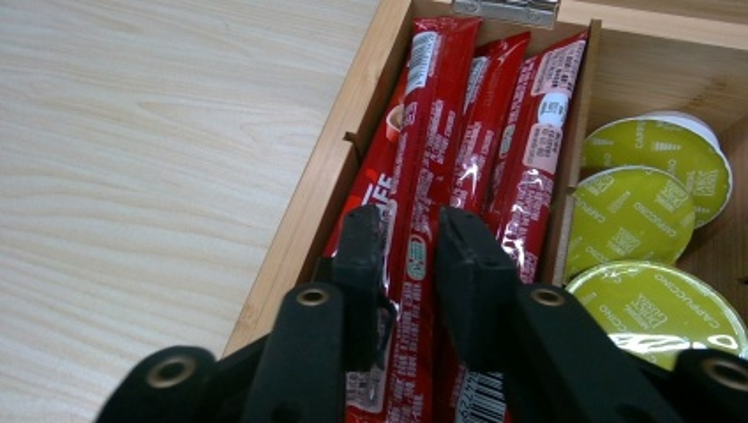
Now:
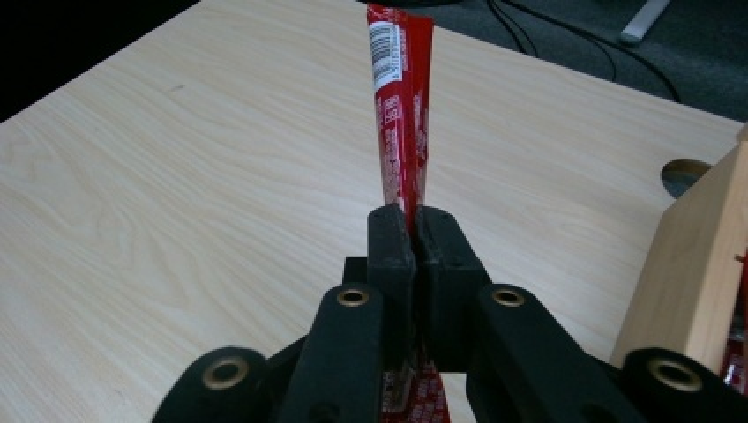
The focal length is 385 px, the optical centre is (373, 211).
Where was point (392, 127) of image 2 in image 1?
moved
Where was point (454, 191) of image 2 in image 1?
[157, 130]
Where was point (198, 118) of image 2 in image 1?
out of view
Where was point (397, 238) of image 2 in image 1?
on the gripper
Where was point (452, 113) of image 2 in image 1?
[161, 31]
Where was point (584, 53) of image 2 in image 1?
out of view
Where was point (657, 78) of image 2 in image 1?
out of view
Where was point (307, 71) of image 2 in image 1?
out of view
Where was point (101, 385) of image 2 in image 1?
out of view
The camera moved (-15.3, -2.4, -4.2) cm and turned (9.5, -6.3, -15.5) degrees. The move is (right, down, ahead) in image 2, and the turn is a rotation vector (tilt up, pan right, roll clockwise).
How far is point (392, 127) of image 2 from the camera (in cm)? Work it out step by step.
Same point in image 1: it moved, so can't triangulate
Depth ≈ 11.2 cm
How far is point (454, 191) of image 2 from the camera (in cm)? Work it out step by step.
Same point in image 1: (157, 130)
Lens distortion: small
Corrected for the turn = (157, 130) rotated by (-9.5, 6.3, 15.5) degrees = (233, 152)
Parallax in x = 233 - 454 = -221 px
Pixels from centre = 233 - 373 = -140 px
Depth = (focal length * move right - pixels from centre * move ahead) / parallax = (385 * (-15.3) - (-140) * (-4.2)) / (-221) = (-5890.5 - 588) / (-221) = -6478.5 / (-221) = 29.3 cm
